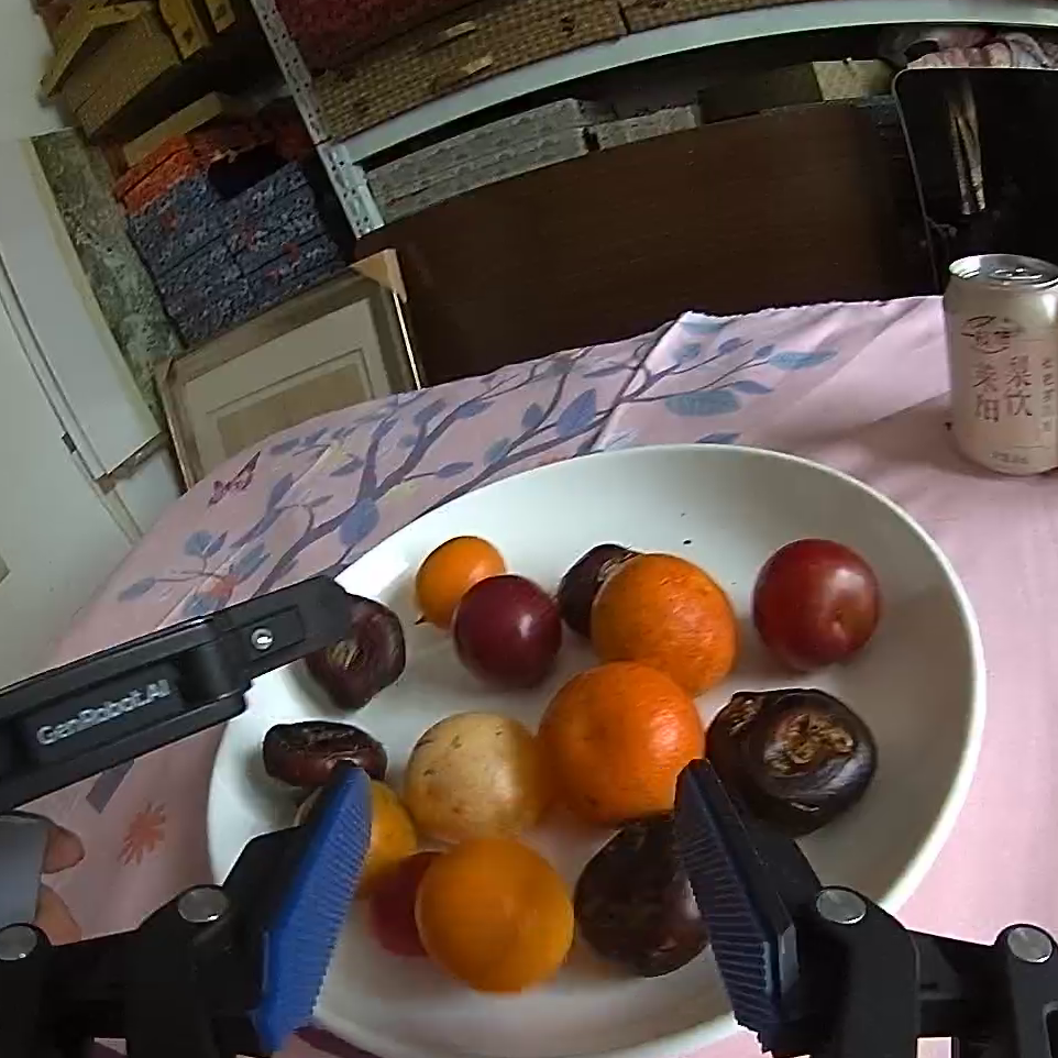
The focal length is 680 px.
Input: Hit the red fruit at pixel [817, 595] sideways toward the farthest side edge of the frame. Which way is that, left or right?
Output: left
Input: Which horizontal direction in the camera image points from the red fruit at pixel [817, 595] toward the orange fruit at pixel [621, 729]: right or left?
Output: left
